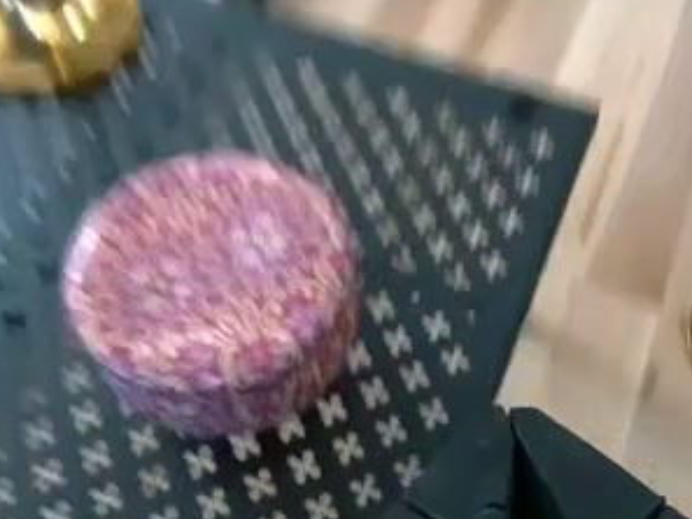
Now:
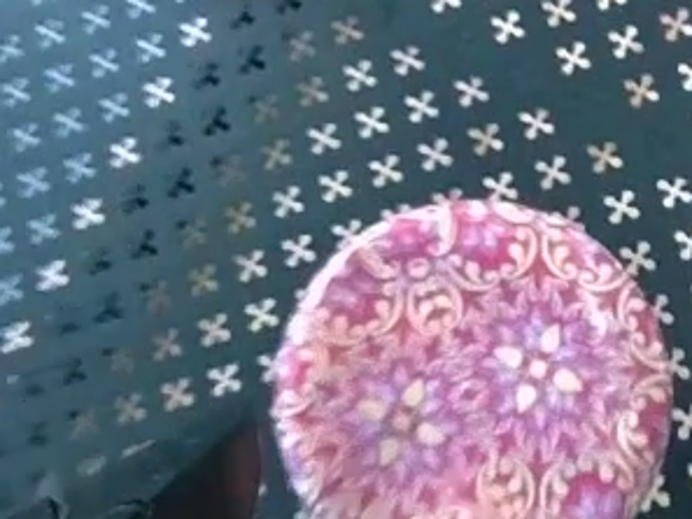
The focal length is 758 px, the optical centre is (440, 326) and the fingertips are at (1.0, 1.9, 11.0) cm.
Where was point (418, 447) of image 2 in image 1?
[172, 298]
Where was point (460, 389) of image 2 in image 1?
[204, 261]
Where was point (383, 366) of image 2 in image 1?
[148, 254]
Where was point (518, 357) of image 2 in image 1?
[244, 235]
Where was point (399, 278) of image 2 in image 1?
[161, 200]
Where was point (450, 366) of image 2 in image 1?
[197, 248]
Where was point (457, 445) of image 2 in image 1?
[202, 294]
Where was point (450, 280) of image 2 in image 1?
[197, 196]
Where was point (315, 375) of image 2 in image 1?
[97, 259]
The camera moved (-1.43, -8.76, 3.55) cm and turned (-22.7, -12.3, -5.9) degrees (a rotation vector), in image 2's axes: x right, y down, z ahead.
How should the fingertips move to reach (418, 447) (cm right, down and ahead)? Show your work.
In image 1: (172, 298)
Lens distortion: small
Without the rotation = (172, 298) rotated by (22.7, 12.3, 5.9) degrees = (349, -36)
Disparity in y = -36 - 447 = -483 px
Pixels from centre = -36 - 326 = -362 px
Depth = (focal length * move down - pixels from centre * move ahead) / disparity = (758 * (-8.76) - (-362) * 3.55) / (-483) = (-6640.08 - (-1285.1)) / (-483) = -5354.98 / (-483) = 11.1 cm
Right of the camera = (x - centre x) * depth / focal length = (418 - 440) * 11.1 / 758 = -0.3 cm
Down from the camera = (y - centre y) * depth / focal length = (447 - 326) * 11.1 / 758 = 1.8 cm
Offset = (right, down, depth) - fingertips = (-0.3, 1.8, 11.1) - (1.0, 1.9, 11.0) = (-1.3, -0.1, 0.1) cm
Between the fingers? yes
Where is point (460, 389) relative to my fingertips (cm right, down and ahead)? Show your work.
In image 1: (204, 261)
Lens distortion: small
Without the rotation = (204, 261) rotated by (22.7, 12.3, 5.9) degrees = (382, -79)
Disparity in y = -79 - 389 = -468 px
Pixels from centre = -79 - 326 = -405 px
Depth = (focal length * move down - pixels from centre * move ahead) / disparity = (758 * (-8.76) - (-405) * 3.55) / (-468) = (-6640.08 - (-1437.75)) / (-468) = -5202.33 / (-468) = 11.1 cm
Right of the camera = (x - centre x) * depth / focal length = (460 - 440) * 11.1 / 758 = 0.3 cm
Down from the camera = (y - centre y) * depth / focal length = (389 - 326) * 11.1 / 758 = 0.9 cm
Offset = (right, down, depth) - fingertips = (0.3, 0.9, 11.1) - (1.0, 1.9, 11.0) = (-0.7, -1.0, 0.1) cm
Between the fingers? yes
